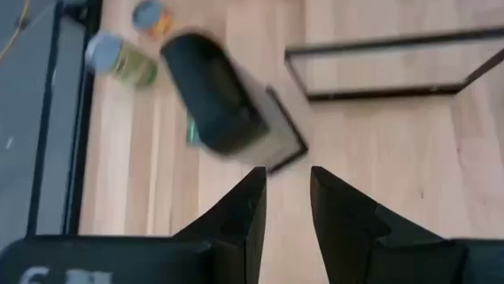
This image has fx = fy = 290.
The distance from the camera to the can seen at (114,58) comes out to 0.443 metres.
A gripper closing on the can seen at (114,58) needs an opening of about 0.061 metres.
